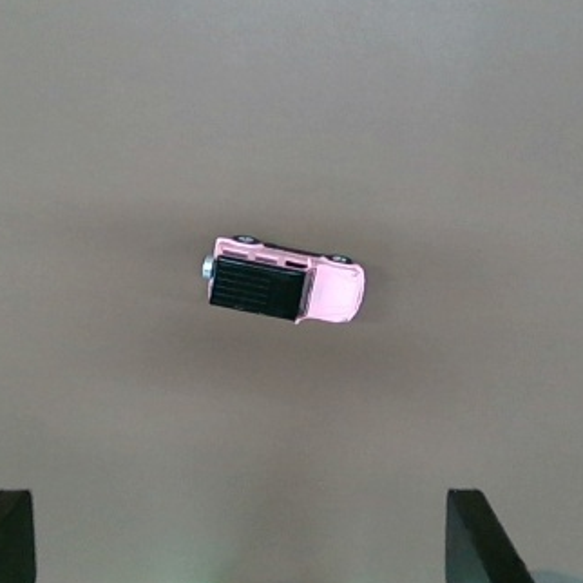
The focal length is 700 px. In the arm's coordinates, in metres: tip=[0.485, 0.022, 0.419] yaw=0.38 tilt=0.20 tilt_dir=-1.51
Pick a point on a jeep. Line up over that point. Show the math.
Jeep: pixel (285, 285)
Where the gripper would land: (305, 172)
Error right in the image ≈ -0.014 m
Error up in the image ≈ -0.079 m
Image right, in the arm's axes = (cos(yaw), sin(yaw)) = (cos(0.38), sin(0.38)) = (0.929, 0.371)
Image up, in the arm's axes = (-sin(yaw), cos(yaw)) = (-0.371, 0.929)
Move = error right × image right + error up × image up = -0.014 × (0.929, 0.371) + (-0.079) × (-0.371, 0.929) = (0.016, -0.079) m
New position = tip + move = (0.485, 0.022) + (0.016, -0.079) = (0.501, -0.057) m
Distance to move = √(0.016² + (-0.079)²) = 0.081 m
Lined up already (within 0.02 m)? 0.081 ≥ 0.02, so no
